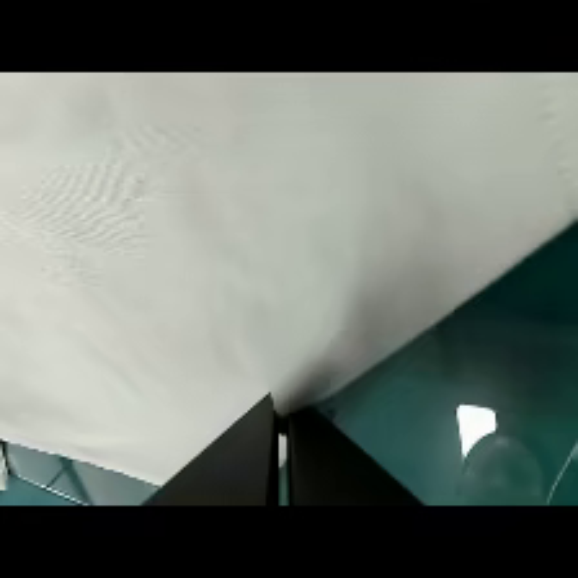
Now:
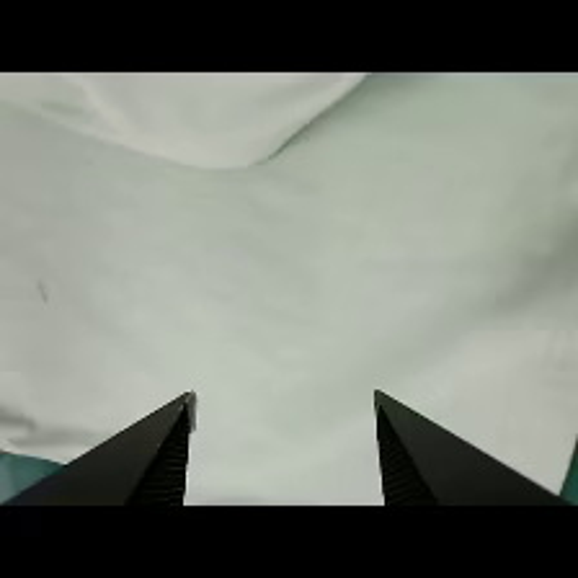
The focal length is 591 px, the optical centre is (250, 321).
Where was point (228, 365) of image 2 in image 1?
[137, 137]
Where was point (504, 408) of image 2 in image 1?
out of view
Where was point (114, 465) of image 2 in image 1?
on the gripper
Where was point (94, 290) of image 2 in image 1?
out of view
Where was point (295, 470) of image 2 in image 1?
[302, 301]
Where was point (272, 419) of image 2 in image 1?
[233, 216]
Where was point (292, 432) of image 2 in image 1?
[271, 230]
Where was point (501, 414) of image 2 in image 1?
out of view
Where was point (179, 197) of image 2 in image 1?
out of view
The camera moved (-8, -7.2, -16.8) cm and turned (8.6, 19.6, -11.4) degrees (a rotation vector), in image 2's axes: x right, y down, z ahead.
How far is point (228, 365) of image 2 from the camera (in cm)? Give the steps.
Same point in image 1: (137, 137)
Lens distortion: small
With the camera's turn undone = (137, 137) rotated by (-8.6, -19.6, 11.4) degrees = (-50, 173)
Disparity in x = -50 − 228 = -278 px
Pixels from centre = -50 − 250 = -300 px
Depth = (focal length × move right − pixels from centre × move ahead) ÷ disparity = (591 × (-8) − (-300) × (-16.8)) ÷ (-278) = (-4728 − 5040) ÷ (-278) = -9768 ÷ (-278) = 35.1 cm
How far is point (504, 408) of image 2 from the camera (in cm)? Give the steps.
Same point in image 1: out of view, so can't triangulate
Depth ≈ 29.8 cm
